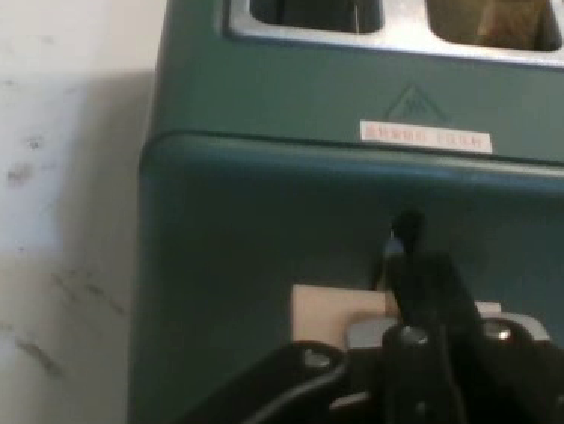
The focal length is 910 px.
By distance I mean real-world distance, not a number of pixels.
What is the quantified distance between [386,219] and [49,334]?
0.177 m

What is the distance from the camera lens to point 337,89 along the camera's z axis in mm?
212

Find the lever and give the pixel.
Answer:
(327, 316)

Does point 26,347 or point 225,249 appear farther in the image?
point 26,347

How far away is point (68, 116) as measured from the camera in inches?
16.32

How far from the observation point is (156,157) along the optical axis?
0.198 metres

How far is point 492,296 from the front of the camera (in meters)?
0.227

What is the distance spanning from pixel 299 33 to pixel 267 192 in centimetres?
4.7

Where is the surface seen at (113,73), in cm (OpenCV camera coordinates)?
(-8.2, -6.8, 43.9)

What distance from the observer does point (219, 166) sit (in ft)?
0.646

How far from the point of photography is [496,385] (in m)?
0.126

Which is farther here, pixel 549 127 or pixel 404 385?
pixel 549 127

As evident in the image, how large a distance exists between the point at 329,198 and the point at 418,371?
0.081 meters

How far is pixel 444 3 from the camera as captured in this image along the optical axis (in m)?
0.273

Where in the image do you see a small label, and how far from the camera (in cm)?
(427, 136), 20.6 cm

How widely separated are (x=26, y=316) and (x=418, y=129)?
0.638 feet

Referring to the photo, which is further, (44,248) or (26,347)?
(44,248)

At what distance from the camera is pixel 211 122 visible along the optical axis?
20.0cm

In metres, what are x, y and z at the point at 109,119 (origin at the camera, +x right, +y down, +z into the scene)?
(-0.080, -0.043, 0.417)
